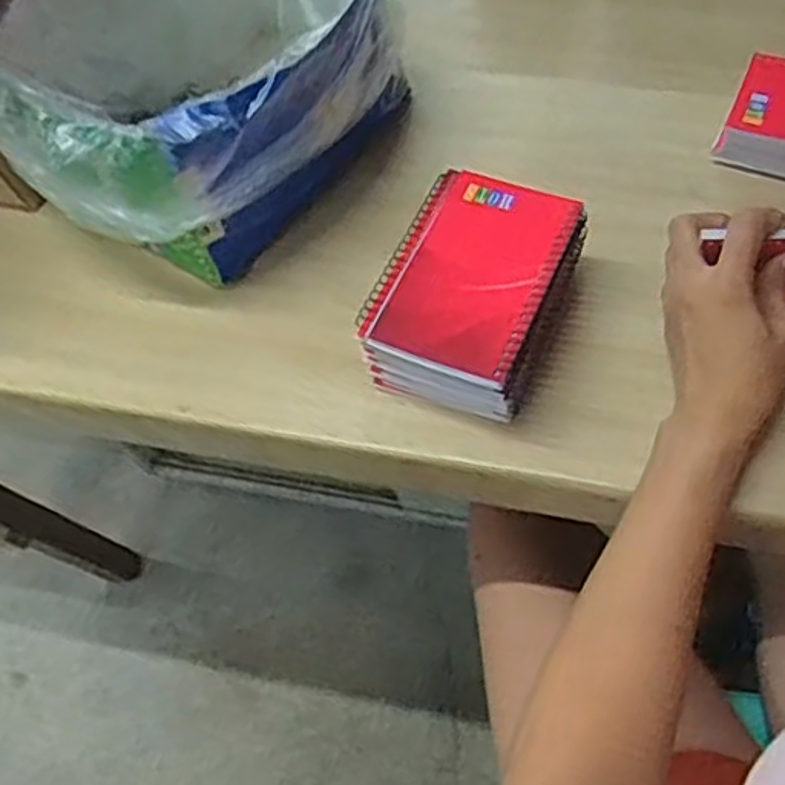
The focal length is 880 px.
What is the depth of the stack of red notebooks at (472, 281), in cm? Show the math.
Edge pixels: (501, 179), (431, 404)
Actual size ≈ 14.5 cm
Apparent size = √((501 − 431)² + (404 − 179)²) = 236 px
Distance from the camera = focal length × actual size ÷ apparent size = 880 × 14.5 ÷ 236 = 54.1 cm
